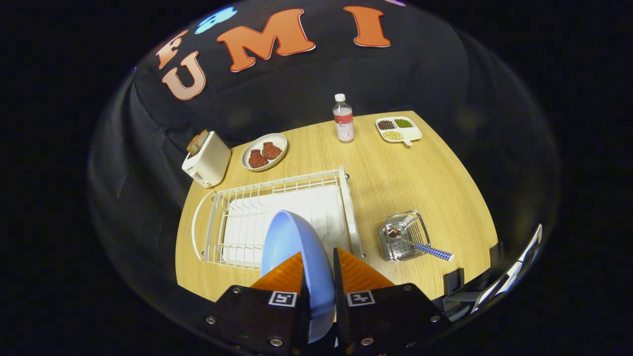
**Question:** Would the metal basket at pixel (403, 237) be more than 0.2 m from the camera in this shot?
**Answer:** Yes

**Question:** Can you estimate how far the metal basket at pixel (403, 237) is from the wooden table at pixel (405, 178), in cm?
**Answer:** About 18.7 cm, straight-line.

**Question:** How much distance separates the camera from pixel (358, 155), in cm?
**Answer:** About 47.9 cm.

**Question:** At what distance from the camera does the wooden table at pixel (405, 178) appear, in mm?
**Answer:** Somewhere near 396 mm.

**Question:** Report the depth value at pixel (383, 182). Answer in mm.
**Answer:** Maybe 408 mm.

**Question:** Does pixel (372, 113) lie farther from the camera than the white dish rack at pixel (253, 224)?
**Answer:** Yes

